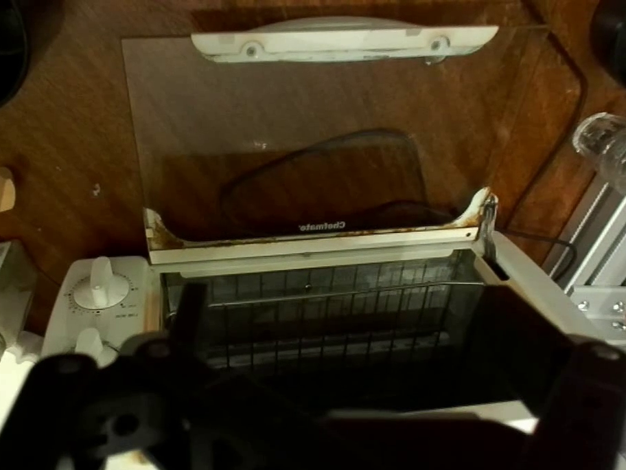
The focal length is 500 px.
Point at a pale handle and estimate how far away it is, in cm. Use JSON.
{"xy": [345, 42], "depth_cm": 31.3}
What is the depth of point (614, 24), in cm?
35.9
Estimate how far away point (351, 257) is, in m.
0.42
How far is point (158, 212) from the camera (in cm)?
41.3
